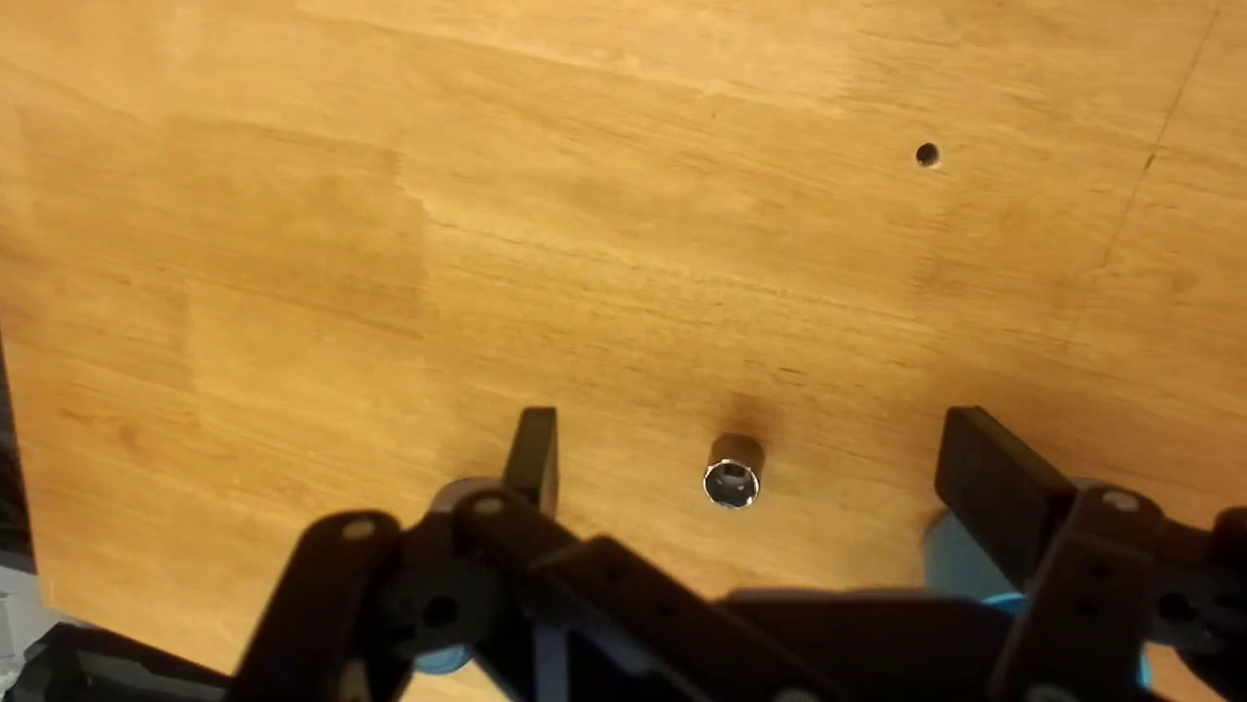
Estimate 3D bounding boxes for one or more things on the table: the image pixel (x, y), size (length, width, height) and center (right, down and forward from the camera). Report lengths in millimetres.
- metal socket: [732, 478], [26, 24, 31], [54, 56, 349] mm

